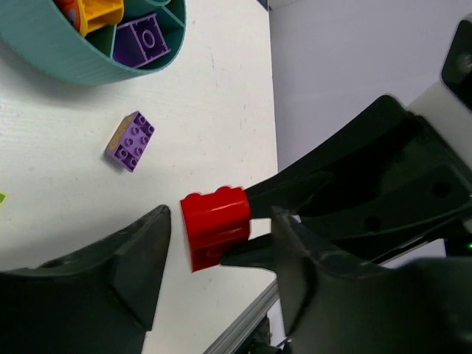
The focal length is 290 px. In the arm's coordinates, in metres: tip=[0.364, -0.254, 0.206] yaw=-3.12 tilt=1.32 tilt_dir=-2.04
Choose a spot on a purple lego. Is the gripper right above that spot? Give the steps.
Purple lego: at (128, 143)
Going straight down, the gripper lands at: (220, 212)
Offset right in the image ≈ 0.081 m, after correcting for the viewing angle (in raw pixels, the point is left of the landing spot)
Offset up in the image ≈ 0.076 m
Image right, in the arm's axes = (cos(yaw), sin(yaw)) = (cos(-3.12), sin(-3.12)) = (-1.000, -0.022)
Image up, in the arm's axes = (-sin(yaw), cos(yaw)) = (0.022, -1.000)
Move = offset right × image right + offset up × image up = 0.081 × (-1.000, -0.022) + 0.076 × (0.022, -1.000) = (-0.079, -0.078) m
Target = tip + move = (0.364, -0.254) + (-0.079, -0.078) = (0.285, -0.332) m
Distance to move = √((-0.079)² + (-0.078)²) = 0.111 m
Lined up (within 0.02 m)? 0.111 ≥ 0.02, so no
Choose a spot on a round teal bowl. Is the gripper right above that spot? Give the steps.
Round teal bowl: at (35, 29)
Going straight down, the gripper lands at: (220, 212)
Offset right in the image ≈ -0.039 m
Offset up in the image ≈ 0.119 m
Image right, in the arm's axes = (cos(yaw), sin(yaw)) = (cos(-3.12), sin(-3.12)) = (-1.000, -0.022)
Image up, in the arm's axes = (-sin(yaw), cos(yaw)) = (0.022, -1.000)
Move = offset right × image right + offset up × image up = -0.039 × (-1.000, -0.022) + 0.119 × (0.022, -1.000) = (0.042, -0.118) m
Target = tip + move = (0.364, -0.254) + (0.042, -0.118) = (0.406, -0.372) m
Distance to move = √(0.042² + (-0.118)²) = 0.125 m
Lined up (within 0.02 m)? 0.125 ≥ 0.02, so no
